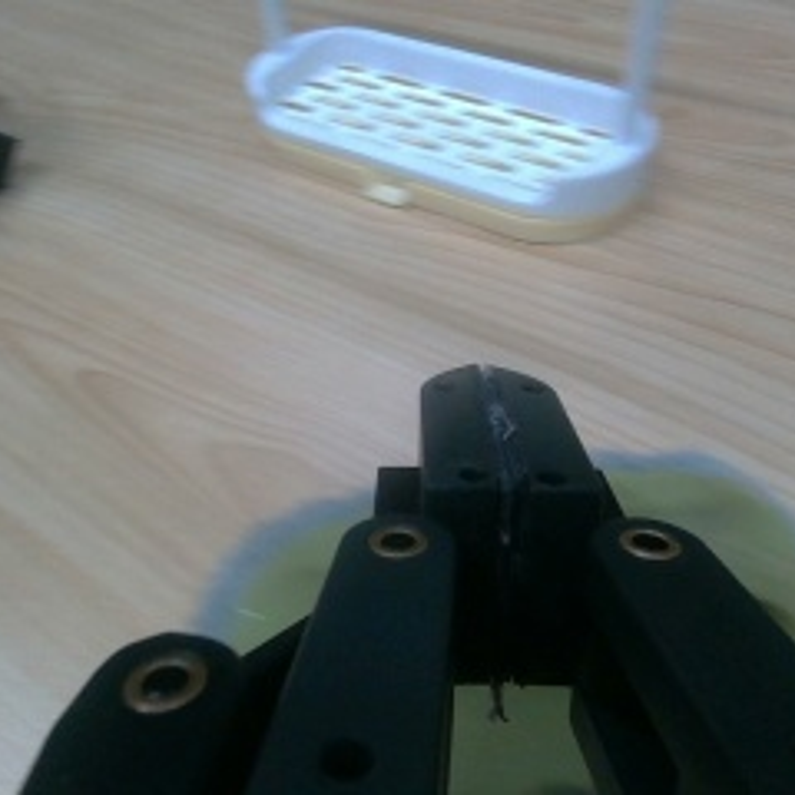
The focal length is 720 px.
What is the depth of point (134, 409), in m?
0.22
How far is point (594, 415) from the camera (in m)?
0.20
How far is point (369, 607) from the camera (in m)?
0.06
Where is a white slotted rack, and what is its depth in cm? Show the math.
Pixel: (455, 127)
Endpoints: (260, 120), (657, 120)
Size in pixels = 657 − 260 = 397 px
Real size ≈ 15.3 cm
Depth = focal length × real size ÷ size in pixels = 720 × 15.3 ÷ 397 = 27.7 cm
